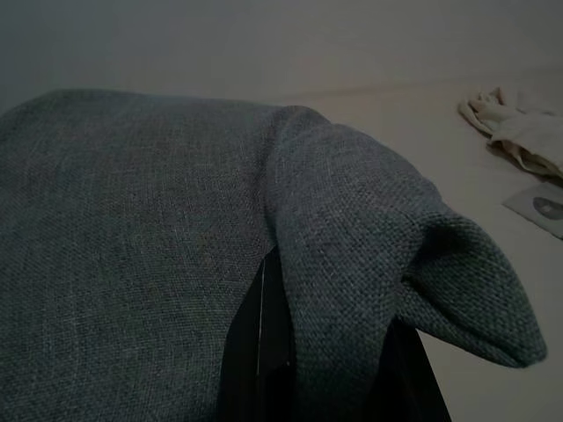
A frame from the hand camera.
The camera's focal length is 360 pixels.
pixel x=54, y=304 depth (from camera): 3.7 inches
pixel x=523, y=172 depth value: 22.9 inches
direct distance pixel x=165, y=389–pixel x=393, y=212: 2.6 inches
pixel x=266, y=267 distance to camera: 3.3 inches
